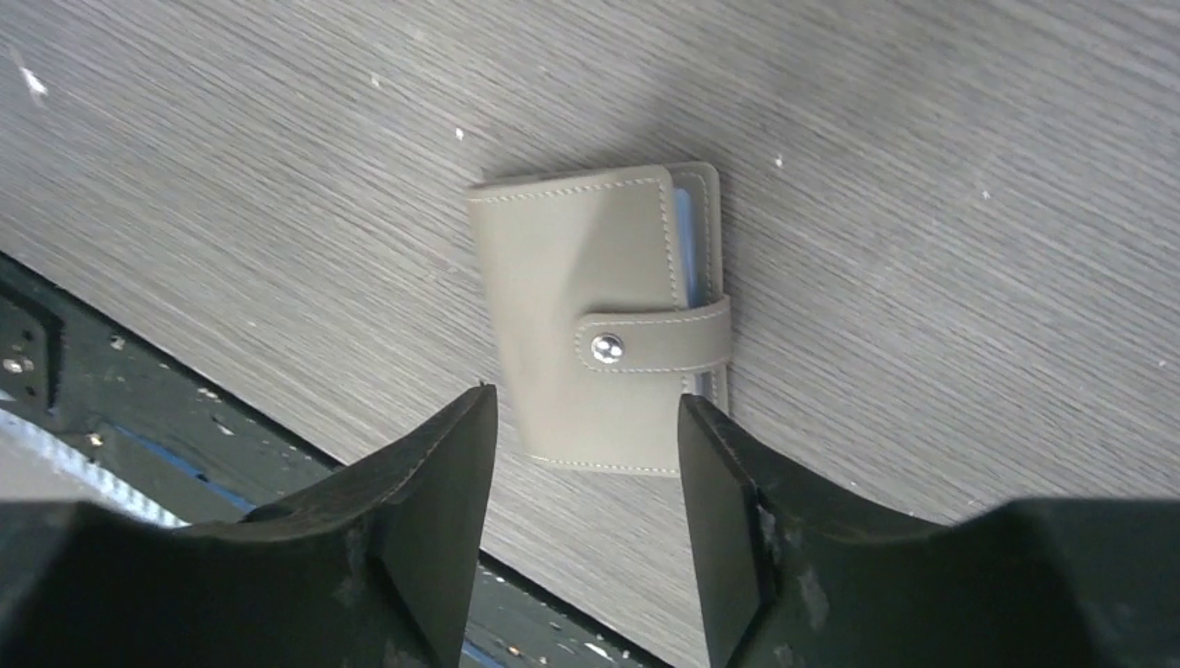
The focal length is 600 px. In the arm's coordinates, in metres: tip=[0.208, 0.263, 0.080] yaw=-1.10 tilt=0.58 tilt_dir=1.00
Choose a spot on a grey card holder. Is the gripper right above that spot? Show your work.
Grey card holder: pixel (600, 336)
Spot straight below the gripper: (624, 344)
Gap right in the picture ≈ -0.008 m
Gap up in the picture ≈ 0.002 m
Picture right, in the arm's axes = (cos(yaw), sin(yaw)) = (cos(-1.10), sin(-1.10)) = (0.454, -0.891)
Picture up, in the arm's axes = (-sin(yaw), cos(yaw)) = (0.891, 0.454)
Move = gap right × picture right + gap up × picture up = -0.008 × (0.454, -0.891) + 0.002 × (0.891, 0.454) = (-0.002, 0.008) m
Goal = tip + move = (0.208, 0.263) + (-0.002, 0.008) = (0.206, 0.271) m
Distance to move = √((-0.002)² + 0.008²) = 0.008 m
Lined up (within 0.02 m)? 0.008 < 0.02, so yes
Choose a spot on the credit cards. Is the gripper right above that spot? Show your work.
Credit cards: pixel (686, 237)
Spot straight below the gripper: (624, 344)
Gap right in the picture ≈ 0.016 m
Gap up in the picture ≈ 0.033 m
Picture right, in the arm's axes = (cos(yaw), sin(yaw)) = (cos(-1.10), sin(-1.10)) = (0.454, -0.891)
Picture up, in the arm's axes = (-sin(yaw), cos(yaw)) = (0.891, 0.454)
Move = gap right × picture right + gap up × picture up = 0.016 × (0.454, -0.891) + 0.033 × (0.891, 0.454) = (0.037, 0.001) m
Goal = tip + move = (0.208, 0.263) + (0.037, 0.001) = (0.245, 0.264) m
Distance to move = √(0.037² + 0.001²) = 0.037 m
Lined up (within 0.02 m)? 0.037 ≥ 0.02, so no
